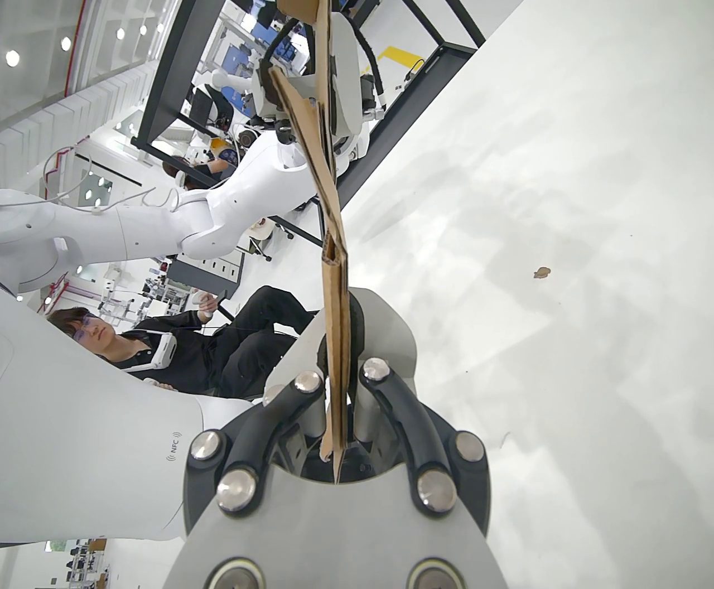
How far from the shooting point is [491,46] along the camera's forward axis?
40.0 cm

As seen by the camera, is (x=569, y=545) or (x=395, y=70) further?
(x=395, y=70)

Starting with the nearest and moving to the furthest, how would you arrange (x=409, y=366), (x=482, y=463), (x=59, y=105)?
1. (x=482, y=463)
2. (x=409, y=366)
3. (x=59, y=105)

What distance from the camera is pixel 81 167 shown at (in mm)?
3862

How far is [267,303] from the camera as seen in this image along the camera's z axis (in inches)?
44.84

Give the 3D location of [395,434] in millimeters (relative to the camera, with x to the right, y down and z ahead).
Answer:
(13, 35, 70)

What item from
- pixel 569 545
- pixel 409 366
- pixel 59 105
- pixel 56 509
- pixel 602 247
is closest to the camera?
pixel 409 366

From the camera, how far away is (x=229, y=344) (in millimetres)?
1178

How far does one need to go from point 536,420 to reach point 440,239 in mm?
230

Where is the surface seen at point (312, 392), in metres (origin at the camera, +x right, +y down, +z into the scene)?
(-0.009, 0.028, 0.080)

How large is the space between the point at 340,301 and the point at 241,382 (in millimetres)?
1117

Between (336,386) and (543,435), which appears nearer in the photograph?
(336,386)

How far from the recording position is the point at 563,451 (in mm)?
193

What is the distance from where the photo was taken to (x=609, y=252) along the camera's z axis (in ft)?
0.681

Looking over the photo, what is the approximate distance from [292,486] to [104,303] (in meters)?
4.838

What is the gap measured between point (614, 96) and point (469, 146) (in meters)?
0.166

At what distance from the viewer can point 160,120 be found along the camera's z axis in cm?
75.9

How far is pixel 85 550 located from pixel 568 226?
16.633 ft

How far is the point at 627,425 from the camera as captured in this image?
6.64 inches

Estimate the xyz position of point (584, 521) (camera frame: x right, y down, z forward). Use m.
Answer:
(0.165, 0.150, 0.169)

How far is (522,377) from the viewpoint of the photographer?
0.760ft

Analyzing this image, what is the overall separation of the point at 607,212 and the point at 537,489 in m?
0.235

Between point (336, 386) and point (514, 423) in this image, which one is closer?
point (336, 386)
